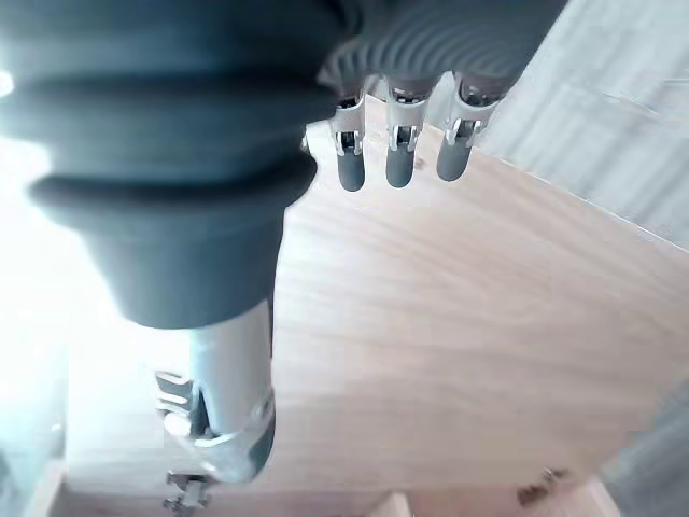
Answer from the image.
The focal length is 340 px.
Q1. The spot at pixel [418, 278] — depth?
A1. 0.354 m

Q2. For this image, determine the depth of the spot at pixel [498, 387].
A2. 0.450 m

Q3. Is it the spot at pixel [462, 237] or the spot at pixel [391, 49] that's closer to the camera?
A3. the spot at pixel [391, 49]

